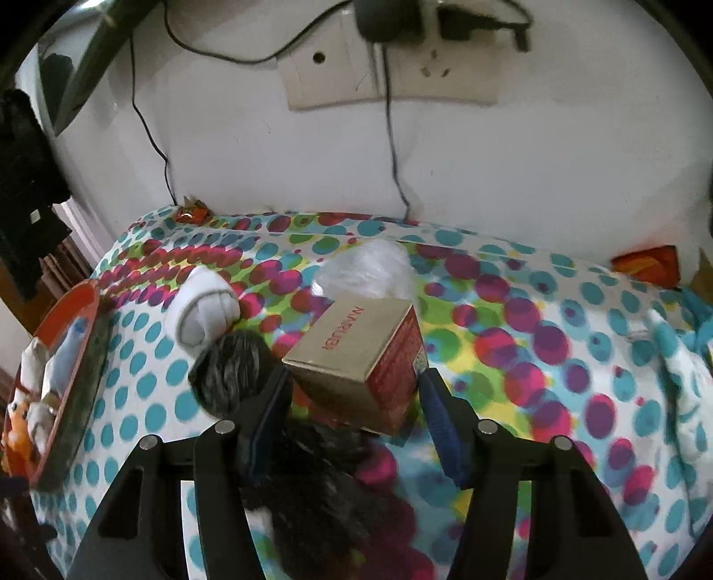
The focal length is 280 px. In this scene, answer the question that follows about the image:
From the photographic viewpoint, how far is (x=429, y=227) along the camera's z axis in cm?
22.9

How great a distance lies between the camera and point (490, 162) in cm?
16.9

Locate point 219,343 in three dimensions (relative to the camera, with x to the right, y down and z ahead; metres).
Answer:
(-0.078, 0.023, 0.143)

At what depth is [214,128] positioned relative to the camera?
0.233 metres

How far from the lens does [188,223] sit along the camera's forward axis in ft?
1.126

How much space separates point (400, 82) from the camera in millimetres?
145

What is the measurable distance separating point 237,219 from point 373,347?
290 millimetres

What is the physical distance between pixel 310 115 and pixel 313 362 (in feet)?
0.689

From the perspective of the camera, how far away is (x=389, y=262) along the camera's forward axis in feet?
0.483

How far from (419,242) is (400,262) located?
7.7cm

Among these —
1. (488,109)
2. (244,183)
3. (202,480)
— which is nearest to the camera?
(202,480)

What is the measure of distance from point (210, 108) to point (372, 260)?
260 mm

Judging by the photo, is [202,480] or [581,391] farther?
[581,391]

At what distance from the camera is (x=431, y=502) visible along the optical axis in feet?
0.327

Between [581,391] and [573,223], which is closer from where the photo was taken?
[581,391]

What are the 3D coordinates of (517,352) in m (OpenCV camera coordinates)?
(0.096, 0.030, 0.142)

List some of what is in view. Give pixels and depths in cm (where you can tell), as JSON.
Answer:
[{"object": "tray", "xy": [67, 357]}, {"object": "black plastic bag", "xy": [236, 370], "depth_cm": 13.1}, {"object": "white sock roll", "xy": [203, 308], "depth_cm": 16.0}, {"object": "orange wrapper", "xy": [192, 214], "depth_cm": 33.1}]

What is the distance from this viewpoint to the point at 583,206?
152mm
